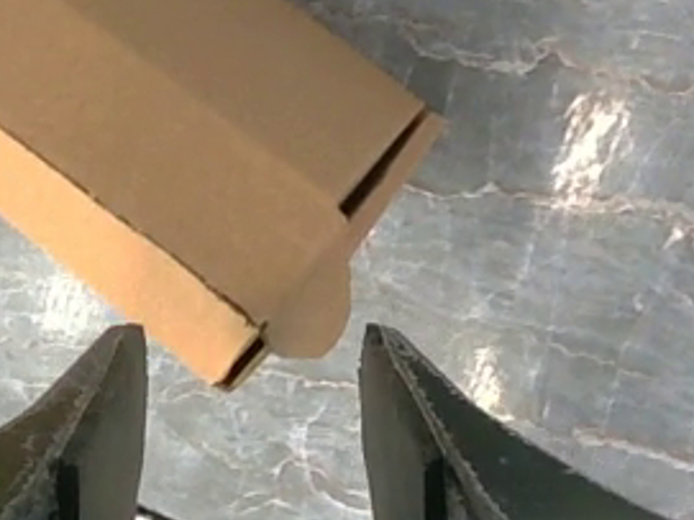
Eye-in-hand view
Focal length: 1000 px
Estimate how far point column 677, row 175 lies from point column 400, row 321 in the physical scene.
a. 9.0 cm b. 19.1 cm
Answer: a
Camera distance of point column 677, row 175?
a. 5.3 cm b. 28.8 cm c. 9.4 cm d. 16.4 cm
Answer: b
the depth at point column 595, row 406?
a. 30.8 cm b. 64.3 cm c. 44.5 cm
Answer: a
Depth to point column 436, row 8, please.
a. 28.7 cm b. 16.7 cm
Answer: a
